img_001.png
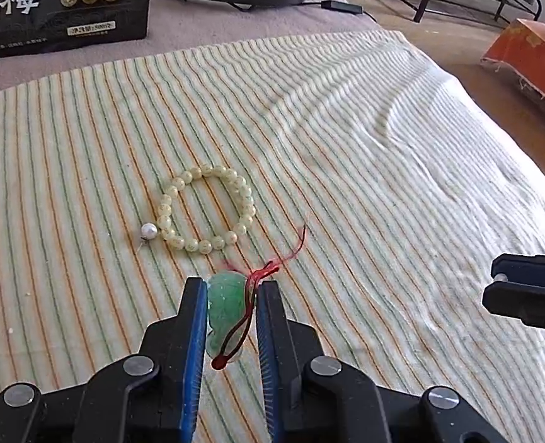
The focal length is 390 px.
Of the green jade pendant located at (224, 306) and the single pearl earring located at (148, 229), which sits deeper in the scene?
the single pearl earring
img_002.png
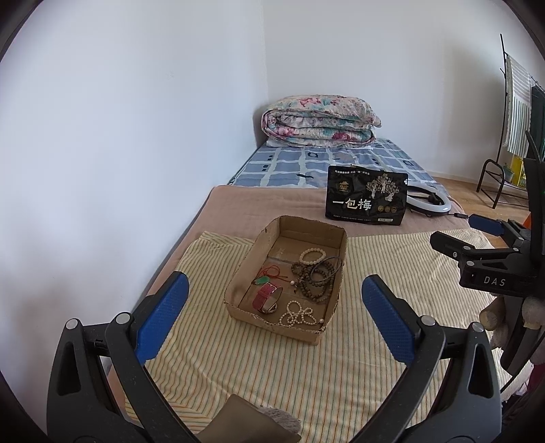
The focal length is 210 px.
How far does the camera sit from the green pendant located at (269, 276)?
around 16.4 inches
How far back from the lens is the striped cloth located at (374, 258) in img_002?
around 17.3 inches
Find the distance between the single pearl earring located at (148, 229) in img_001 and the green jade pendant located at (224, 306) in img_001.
around 3.9 inches
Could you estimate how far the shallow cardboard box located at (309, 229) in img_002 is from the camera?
around 19.0 inches
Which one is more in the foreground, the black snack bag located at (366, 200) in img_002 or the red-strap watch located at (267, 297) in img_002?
the red-strap watch
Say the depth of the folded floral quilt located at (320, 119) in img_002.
around 45.1 inches
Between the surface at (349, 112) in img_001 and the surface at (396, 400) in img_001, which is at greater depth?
the surface at (349, 112) in img_001
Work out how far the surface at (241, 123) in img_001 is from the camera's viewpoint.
around 11.0 inches
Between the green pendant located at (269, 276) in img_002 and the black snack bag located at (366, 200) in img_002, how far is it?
around 13.1 inches
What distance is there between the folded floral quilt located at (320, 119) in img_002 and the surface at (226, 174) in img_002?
around 27.3 inches
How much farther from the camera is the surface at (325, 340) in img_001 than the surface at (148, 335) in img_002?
5.2 inches
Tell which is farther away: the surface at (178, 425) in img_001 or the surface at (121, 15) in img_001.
the surface at (121, 15) in img_001
